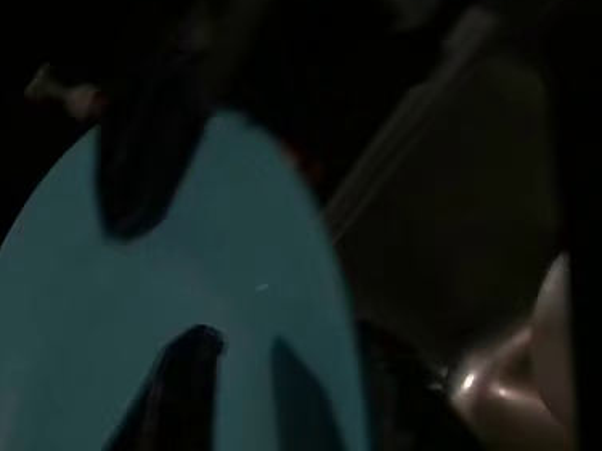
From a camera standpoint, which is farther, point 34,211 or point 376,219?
point 376,219

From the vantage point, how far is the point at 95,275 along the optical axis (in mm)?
191

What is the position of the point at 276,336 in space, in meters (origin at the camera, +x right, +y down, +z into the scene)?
(-0.004, 0.019, 0.114)

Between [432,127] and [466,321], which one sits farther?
[466,321]

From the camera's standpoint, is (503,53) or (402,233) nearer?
(503,53)

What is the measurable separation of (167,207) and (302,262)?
0.208ft

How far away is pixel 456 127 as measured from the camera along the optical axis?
422mm

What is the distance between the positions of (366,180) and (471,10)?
13.4cm

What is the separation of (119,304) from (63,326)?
0.101 feet

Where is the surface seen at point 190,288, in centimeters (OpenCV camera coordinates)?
(-2.7, 1.5, 15.7)

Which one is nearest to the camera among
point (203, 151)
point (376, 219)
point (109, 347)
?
point (203, 151)

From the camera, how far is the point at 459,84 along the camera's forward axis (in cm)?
40.6

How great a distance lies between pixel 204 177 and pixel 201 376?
6.3 cm

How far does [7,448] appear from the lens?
0.663ft

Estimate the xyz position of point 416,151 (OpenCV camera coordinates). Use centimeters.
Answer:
(7.5, -4.8, 44.4)

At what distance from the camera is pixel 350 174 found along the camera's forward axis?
1.563ft

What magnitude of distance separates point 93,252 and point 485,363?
431mm

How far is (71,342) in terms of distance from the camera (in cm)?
19.7

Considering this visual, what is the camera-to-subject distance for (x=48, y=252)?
0.667ft

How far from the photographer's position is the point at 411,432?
8.0 cm

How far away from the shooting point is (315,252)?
0.106 m

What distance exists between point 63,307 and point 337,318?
13.3 cm

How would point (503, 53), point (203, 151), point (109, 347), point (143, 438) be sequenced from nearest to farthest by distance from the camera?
point (143, 438) < point (203, 151) < point (109, 347) < point (503, 53)
